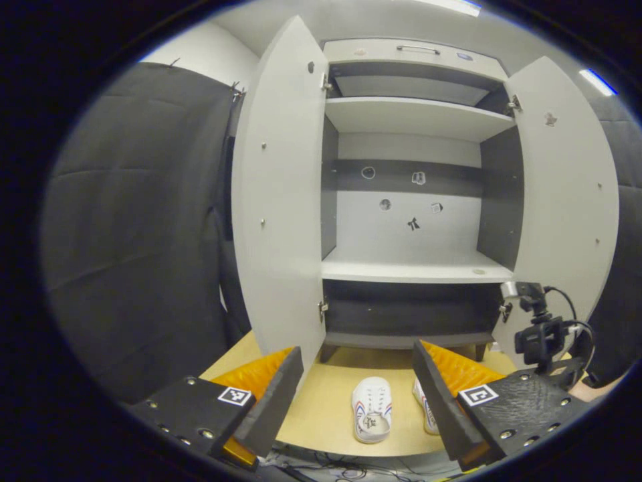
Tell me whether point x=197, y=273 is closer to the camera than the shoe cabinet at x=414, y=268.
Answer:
No.
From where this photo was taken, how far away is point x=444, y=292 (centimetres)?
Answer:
62.6 centimetres.
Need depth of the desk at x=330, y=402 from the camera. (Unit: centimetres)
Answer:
37.7 centimetres.
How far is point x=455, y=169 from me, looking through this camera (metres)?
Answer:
0.571 metres.
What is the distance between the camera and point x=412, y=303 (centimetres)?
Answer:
62.6 centimetres.
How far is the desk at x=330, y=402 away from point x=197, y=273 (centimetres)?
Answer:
75.4 centimetres.
